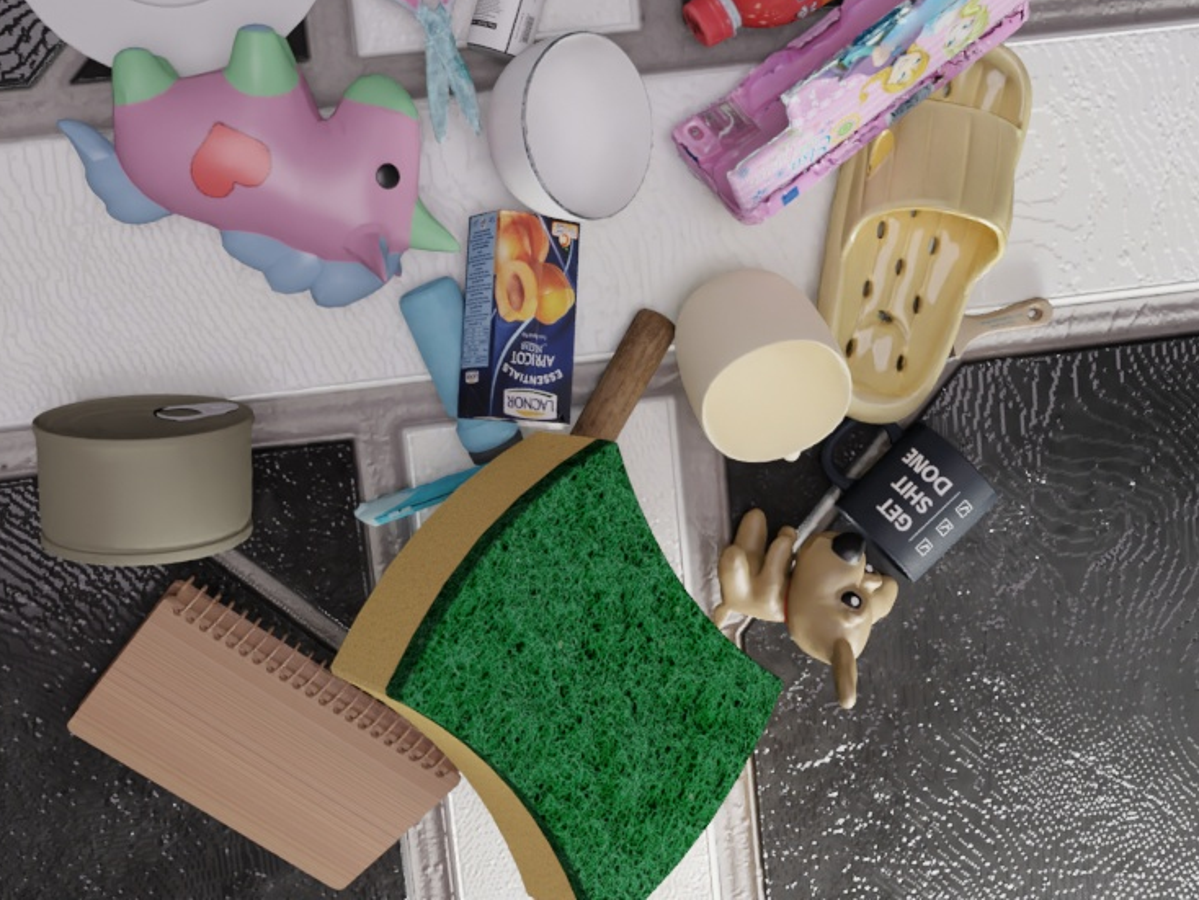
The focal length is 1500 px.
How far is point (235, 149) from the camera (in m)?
0.834
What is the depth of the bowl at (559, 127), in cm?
91.7
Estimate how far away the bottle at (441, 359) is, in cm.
95.1
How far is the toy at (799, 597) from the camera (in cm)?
97.2
